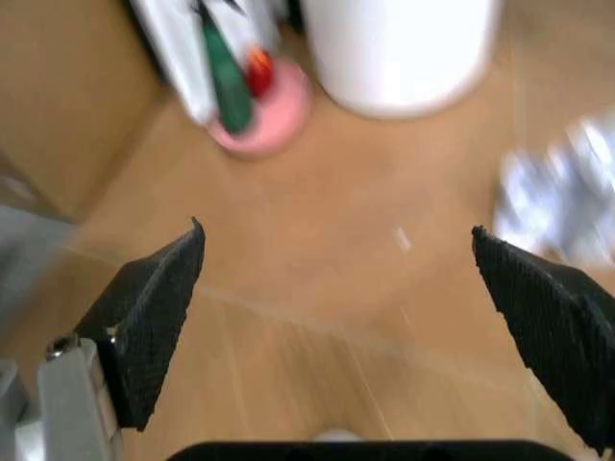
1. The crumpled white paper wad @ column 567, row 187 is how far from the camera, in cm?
About 33.2cm.
